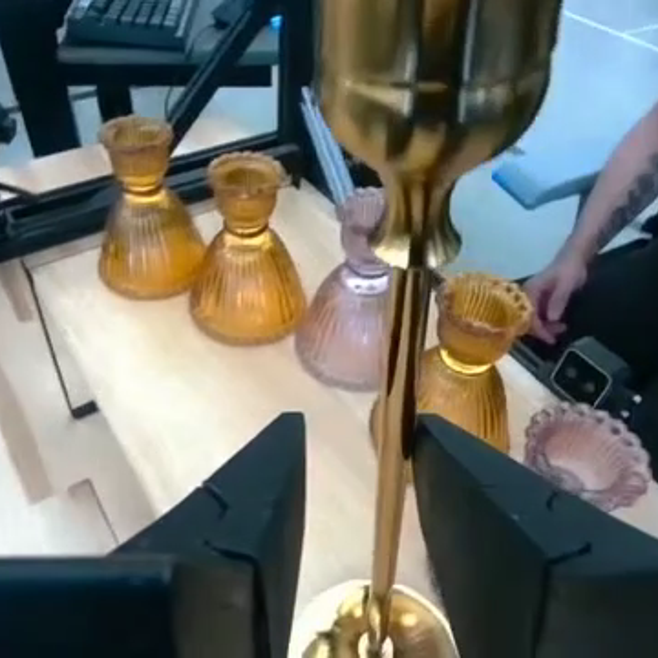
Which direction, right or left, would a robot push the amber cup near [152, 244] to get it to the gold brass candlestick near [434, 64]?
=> right
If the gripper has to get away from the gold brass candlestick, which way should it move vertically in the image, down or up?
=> down
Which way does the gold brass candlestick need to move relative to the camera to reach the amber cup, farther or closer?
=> farther
